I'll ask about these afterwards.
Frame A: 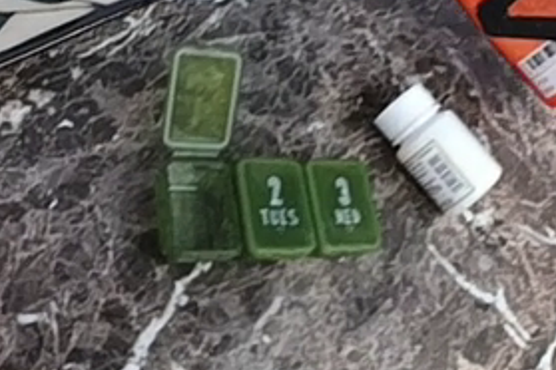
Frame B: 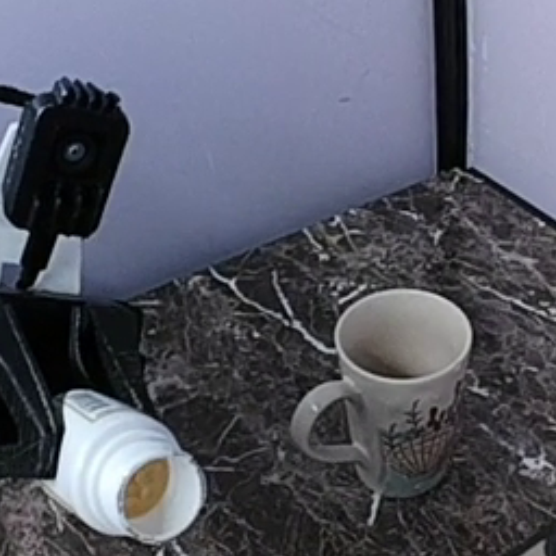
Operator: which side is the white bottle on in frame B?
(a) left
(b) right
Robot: (a)
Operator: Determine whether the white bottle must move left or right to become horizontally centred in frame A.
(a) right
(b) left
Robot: (b)
